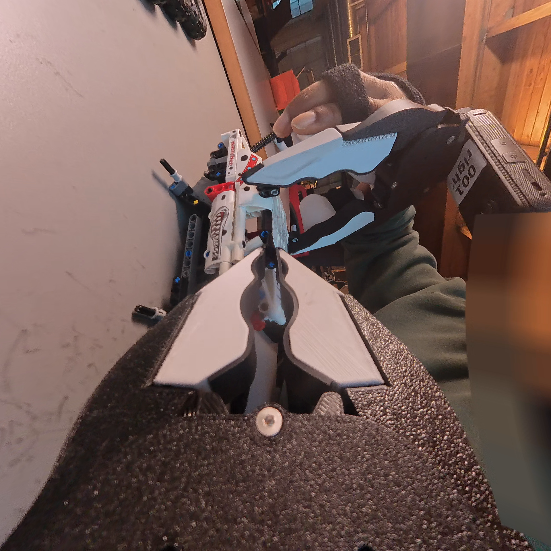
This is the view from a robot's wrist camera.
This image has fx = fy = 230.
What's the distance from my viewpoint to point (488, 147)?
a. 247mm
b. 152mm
b
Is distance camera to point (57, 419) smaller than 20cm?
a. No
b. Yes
b
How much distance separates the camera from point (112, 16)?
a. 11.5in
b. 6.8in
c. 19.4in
b
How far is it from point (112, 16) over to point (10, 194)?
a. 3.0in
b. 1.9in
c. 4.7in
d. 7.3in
d
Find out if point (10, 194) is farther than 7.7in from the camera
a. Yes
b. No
b
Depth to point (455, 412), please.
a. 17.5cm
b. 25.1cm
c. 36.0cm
b
